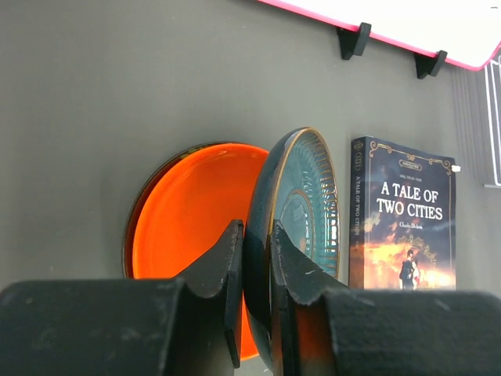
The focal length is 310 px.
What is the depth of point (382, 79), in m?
0.366
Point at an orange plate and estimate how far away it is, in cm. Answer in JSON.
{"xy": [206, 191], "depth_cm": 22.0}
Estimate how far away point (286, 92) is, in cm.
29.2
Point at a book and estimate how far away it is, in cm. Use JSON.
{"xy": [402, 200], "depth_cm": 32.9}
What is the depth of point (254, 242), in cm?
11.6
